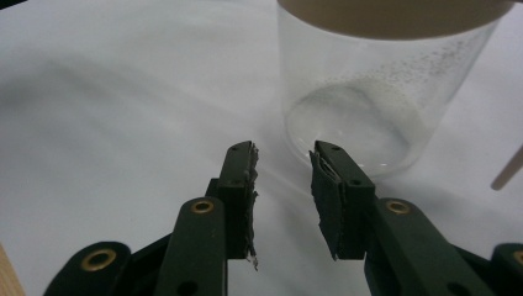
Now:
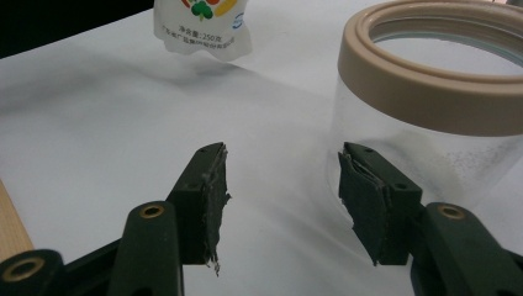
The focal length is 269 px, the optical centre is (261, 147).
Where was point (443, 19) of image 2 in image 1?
out of view
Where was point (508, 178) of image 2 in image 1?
[472, 114]
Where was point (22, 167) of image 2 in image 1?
out of view
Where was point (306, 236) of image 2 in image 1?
[260, 181]
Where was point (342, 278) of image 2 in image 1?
[293, 218]
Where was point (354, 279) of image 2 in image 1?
[305, 219]
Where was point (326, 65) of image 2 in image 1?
hidden
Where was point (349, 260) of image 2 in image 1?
[302, 202]
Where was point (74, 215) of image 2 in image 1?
[23, 175]
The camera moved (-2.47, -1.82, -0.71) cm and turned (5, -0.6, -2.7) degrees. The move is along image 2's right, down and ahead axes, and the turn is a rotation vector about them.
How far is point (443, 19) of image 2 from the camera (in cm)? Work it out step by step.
In image 1: out of view, so can't triangulate
Estimated depth ≈ 12.4 cm
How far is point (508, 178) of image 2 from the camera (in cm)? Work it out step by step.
In image 1: (472, 114)
Lens distortion: small
Corrected for the turn = (472, 114) rotated by (-5, 0.6, 2.7) degrees = (476, 147)
Shift in x = 476 − 508 = -32 px
Pixels from centre = 476 − 261 = 215 px
Depth = (focal length × move right − pixels from centre × move ahead) / shift = (269 × (-2.47) − 215 × (-0.71)) / (-32) = (-664.43 − (-152.65)) / (-32) = -511.78 / (-32) = 16.0 cm
